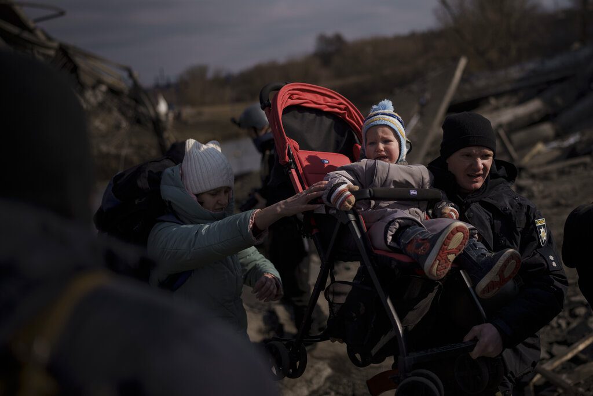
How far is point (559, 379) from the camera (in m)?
3.406
